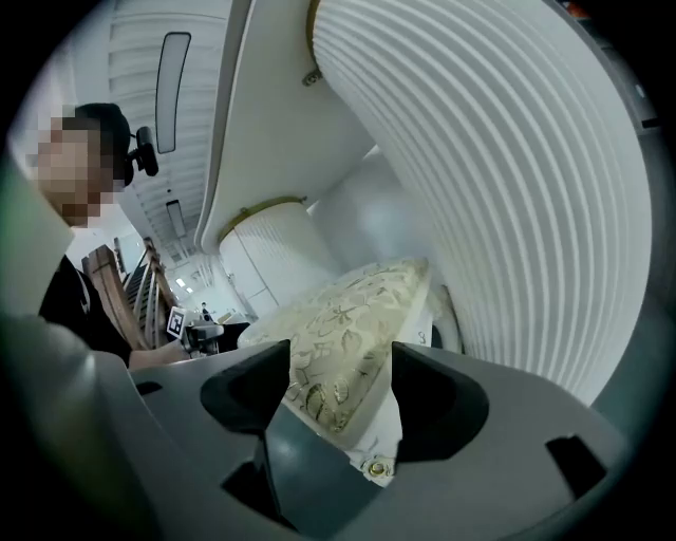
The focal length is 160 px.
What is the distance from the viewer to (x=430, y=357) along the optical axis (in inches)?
2.15

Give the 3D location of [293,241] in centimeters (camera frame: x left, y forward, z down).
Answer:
(14.9, 50.0, -8.2)

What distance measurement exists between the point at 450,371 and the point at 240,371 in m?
0.08

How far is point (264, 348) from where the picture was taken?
0.07m

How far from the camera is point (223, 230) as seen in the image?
41.3 cm

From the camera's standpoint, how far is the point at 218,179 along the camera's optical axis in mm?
274

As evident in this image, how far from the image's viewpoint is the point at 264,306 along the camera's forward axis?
1.450 ft

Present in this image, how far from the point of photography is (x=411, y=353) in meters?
0.06

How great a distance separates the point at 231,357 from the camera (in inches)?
2.21

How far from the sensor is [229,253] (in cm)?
41.4

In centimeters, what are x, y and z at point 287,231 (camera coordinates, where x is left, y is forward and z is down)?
(16.6, 49.6, -11.3)

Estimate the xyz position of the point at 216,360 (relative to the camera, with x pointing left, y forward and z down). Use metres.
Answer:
(0.051, 0.050, 0.039)

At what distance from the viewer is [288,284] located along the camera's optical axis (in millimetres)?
479

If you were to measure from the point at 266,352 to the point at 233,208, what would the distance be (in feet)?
1.52
